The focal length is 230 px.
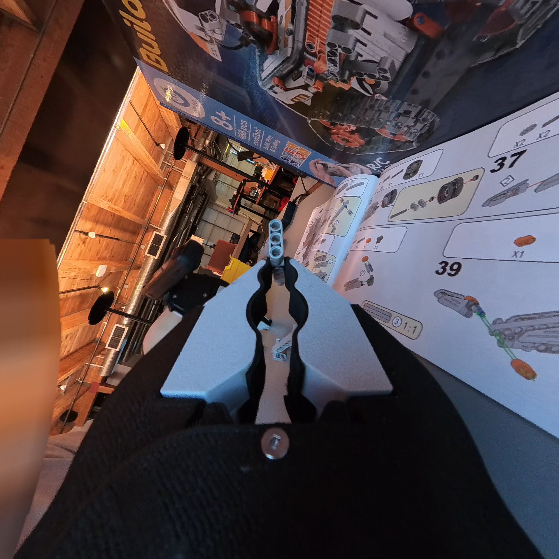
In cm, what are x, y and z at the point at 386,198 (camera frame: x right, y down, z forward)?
(8.2, -6.2, 18.0)

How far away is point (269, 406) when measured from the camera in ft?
0.855

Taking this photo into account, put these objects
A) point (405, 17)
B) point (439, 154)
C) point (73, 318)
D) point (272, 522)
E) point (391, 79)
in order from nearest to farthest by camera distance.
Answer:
1. point (272, 522)
2. point (405, 17)
3. point (391, 79)
4. point (439, 154)
5. point (73, 318)

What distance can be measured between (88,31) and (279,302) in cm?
401.9

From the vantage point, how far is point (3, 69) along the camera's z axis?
2168 millimetres

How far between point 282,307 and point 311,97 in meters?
0.261

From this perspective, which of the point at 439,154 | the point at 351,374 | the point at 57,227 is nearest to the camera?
the point at 351,374

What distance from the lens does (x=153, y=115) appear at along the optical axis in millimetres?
4861

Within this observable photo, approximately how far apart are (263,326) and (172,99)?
0.303 meters

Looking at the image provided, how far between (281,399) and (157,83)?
311mm

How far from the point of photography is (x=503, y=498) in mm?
69

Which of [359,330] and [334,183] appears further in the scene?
[334,183]

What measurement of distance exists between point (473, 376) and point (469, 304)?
0.029 m

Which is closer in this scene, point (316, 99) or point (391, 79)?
point (391, 79)

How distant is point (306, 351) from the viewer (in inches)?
2.97

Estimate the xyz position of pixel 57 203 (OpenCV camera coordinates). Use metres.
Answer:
(-2.782, -0.950, 2.953)

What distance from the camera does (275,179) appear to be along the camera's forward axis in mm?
3654

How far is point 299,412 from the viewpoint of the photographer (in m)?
0.194

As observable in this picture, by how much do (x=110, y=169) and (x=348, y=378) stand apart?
5544mm

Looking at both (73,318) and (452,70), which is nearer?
(452,70)

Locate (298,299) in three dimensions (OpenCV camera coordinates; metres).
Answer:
(0.008, 0.009, 0.100)

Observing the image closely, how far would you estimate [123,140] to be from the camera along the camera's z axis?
4.148 m

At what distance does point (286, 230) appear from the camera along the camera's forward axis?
1.880 ft
